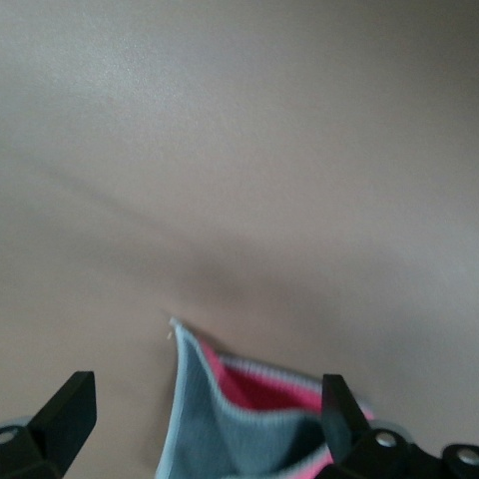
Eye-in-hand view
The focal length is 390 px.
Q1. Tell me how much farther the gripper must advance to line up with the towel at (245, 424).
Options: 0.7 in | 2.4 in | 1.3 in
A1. 2.4 in

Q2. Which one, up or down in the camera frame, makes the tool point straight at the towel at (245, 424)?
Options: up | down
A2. down

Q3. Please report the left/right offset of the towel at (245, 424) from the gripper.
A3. right by 0.6 in

